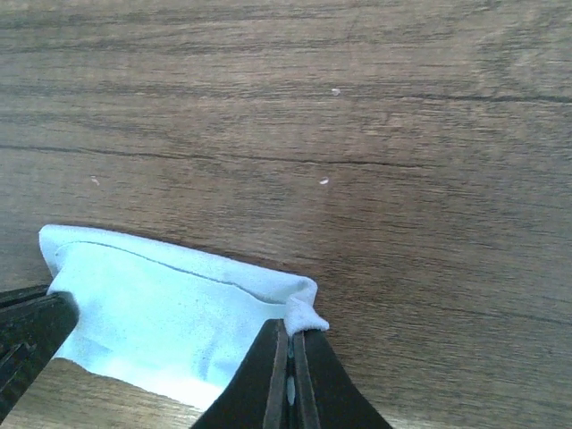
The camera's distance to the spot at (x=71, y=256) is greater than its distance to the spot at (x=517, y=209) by 3 cm.
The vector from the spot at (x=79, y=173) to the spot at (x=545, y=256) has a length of 16 cm.
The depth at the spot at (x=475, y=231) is 10 cm.
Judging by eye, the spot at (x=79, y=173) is 13 cm from the camera.
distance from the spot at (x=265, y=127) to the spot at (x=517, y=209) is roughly 8 cm
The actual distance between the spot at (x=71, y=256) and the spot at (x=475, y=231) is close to 14 cm.
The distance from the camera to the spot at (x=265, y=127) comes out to 11 cm.
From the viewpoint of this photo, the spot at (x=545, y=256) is 10 cm away.
